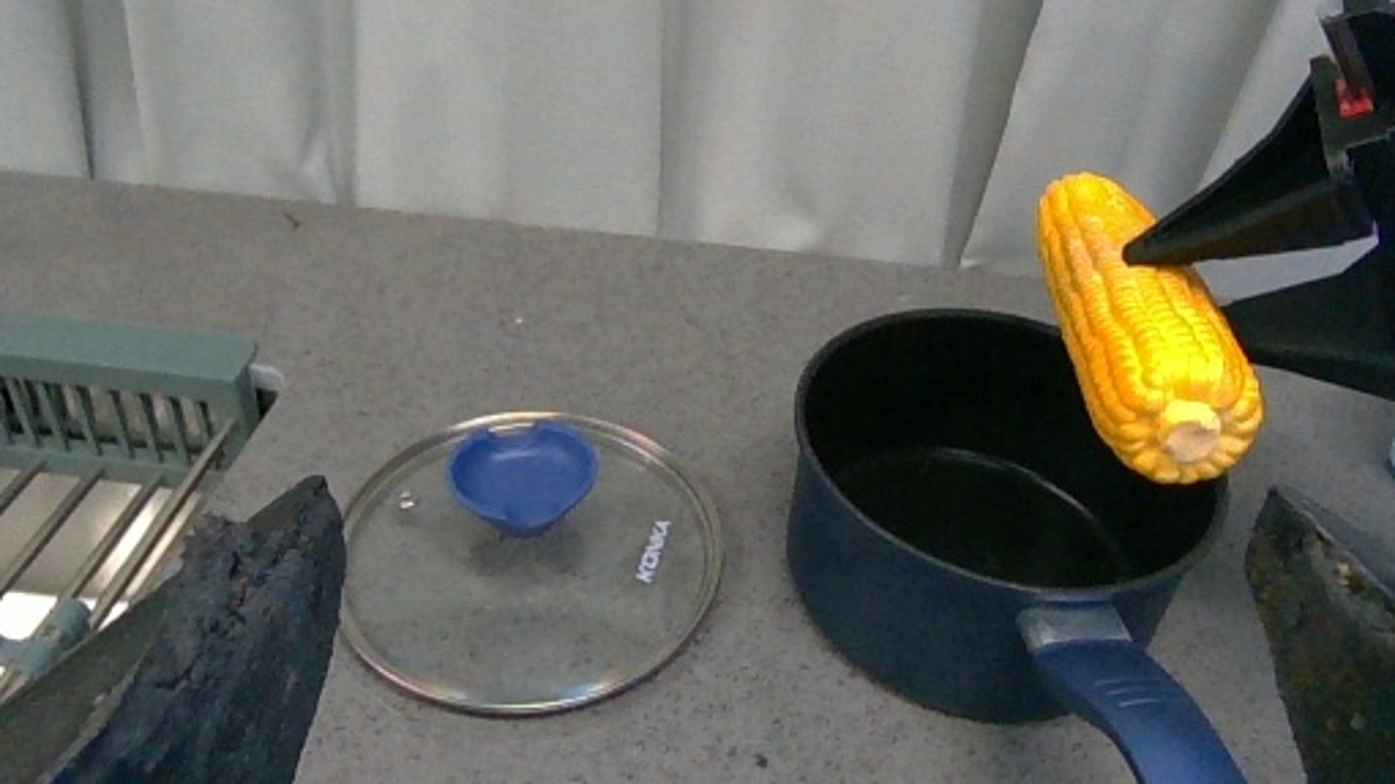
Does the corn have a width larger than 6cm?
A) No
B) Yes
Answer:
A
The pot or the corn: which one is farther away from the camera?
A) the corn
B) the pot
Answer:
B
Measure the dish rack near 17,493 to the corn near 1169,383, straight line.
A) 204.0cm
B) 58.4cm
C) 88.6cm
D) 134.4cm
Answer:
B
